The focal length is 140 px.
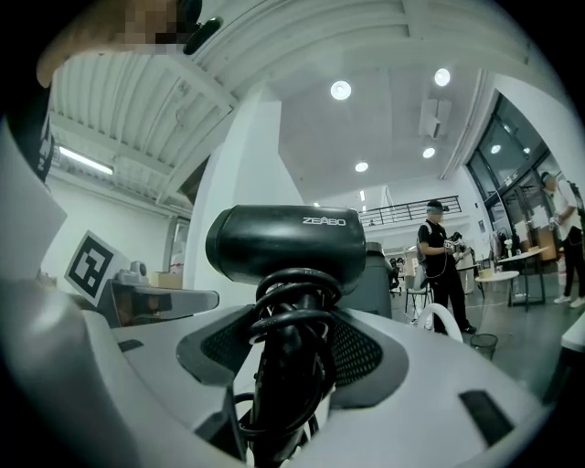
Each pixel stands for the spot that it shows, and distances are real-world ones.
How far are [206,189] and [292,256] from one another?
1506 mm

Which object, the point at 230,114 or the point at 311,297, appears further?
the point at 230,114

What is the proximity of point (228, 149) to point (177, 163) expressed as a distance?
1.81m

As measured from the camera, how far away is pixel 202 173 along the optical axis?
5.800 feet

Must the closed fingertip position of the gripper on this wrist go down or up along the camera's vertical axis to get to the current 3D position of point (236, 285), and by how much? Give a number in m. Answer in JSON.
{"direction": "down", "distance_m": 0.099}

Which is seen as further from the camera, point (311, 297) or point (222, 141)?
point (222, 141)

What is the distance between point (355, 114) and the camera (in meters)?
3.15

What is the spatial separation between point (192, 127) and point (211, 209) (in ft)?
5.52

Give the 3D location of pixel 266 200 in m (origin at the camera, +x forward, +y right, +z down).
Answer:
(0.586, -0.115, -0.156)

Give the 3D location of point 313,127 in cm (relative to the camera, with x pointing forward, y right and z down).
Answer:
(366.3, 64.1, -343.7)

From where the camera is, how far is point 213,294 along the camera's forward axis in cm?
15.9

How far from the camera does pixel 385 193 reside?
18.261 ft

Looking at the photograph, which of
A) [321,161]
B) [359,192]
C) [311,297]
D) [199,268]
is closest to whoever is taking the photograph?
[311,297]

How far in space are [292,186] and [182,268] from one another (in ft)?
8.66

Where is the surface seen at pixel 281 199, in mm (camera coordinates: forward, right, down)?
(2576, -224, -698)

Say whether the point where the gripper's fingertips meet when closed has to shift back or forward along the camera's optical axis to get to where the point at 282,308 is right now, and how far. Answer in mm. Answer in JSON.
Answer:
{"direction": "back", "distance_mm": 19}

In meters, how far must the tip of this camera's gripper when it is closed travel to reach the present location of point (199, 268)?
0.48

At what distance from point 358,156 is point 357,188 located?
1773mm

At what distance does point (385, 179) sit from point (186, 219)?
7.23 m

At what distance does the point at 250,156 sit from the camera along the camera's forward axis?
1.721 ft

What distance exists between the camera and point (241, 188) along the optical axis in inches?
18.32

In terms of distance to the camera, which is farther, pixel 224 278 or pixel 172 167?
pixel 172 167

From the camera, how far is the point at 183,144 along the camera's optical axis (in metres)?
1.39

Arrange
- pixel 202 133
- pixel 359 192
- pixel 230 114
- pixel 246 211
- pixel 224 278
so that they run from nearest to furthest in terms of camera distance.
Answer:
pixel 246 211 → pixel 224 278 → pixel 230 114 → pixel 202 133 → pixel 359 192

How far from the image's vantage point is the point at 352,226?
0.332 feet

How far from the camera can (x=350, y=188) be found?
6.13 meters

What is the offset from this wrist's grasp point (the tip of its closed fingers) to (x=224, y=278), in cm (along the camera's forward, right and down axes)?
(25.1, -18.6, 6.7)
